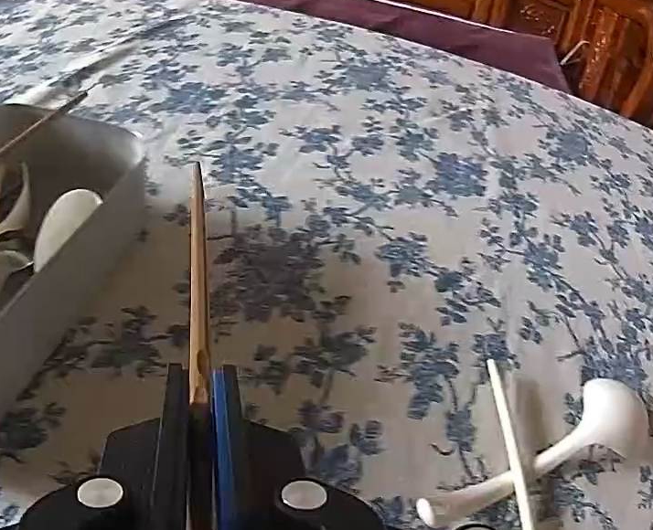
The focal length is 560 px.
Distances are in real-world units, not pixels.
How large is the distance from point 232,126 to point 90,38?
0.23m

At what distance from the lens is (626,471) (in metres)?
0.27

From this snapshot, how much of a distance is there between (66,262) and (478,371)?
0.22m

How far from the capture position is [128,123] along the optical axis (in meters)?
0.41

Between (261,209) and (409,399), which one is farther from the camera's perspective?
(261,209)

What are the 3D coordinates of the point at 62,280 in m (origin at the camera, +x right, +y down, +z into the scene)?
(-0.121, 0.008, 0.240)

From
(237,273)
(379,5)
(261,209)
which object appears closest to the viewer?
(237,273)

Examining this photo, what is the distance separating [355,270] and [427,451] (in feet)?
0.40

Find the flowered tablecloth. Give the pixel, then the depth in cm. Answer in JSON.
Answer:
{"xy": [387, 196], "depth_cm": 40.6}

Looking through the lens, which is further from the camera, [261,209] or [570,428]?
[261,209]

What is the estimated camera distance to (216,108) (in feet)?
1.49

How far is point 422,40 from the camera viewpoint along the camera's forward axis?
3.266ft

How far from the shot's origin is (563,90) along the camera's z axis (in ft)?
3.16

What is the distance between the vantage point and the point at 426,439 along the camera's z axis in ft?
0.87

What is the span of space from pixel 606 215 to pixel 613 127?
22.6cm

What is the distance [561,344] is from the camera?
332 millimetres

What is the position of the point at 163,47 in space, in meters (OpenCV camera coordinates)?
(-0.160, -0.223, 0.529)

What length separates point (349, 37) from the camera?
637 mm
